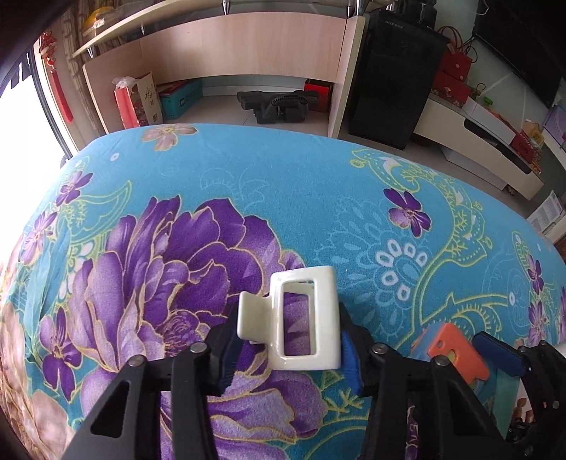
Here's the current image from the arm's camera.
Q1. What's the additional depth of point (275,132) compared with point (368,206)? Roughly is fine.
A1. roughly 5 cm

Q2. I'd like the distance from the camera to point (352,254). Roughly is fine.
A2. roughly 14 cm

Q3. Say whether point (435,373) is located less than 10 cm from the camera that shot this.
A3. yep

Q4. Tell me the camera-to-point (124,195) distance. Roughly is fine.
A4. roughly 16 cm

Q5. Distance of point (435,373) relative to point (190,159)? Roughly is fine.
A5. roughly 24 cm

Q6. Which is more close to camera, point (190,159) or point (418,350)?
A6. point (418,350)

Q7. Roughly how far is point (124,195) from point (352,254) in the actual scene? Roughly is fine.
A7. roughly 20 cm

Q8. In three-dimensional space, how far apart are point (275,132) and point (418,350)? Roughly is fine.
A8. roughly 23 cm

